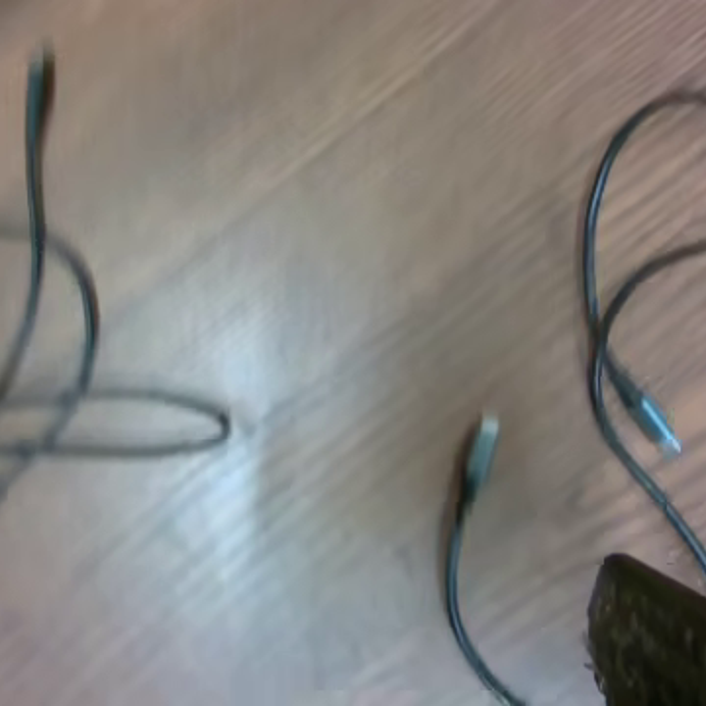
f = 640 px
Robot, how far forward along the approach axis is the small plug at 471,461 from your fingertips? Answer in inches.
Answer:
7.0in.
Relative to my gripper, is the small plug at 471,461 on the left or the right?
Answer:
right
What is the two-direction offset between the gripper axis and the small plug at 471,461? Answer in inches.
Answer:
3.4in to the right and 4.0in down.
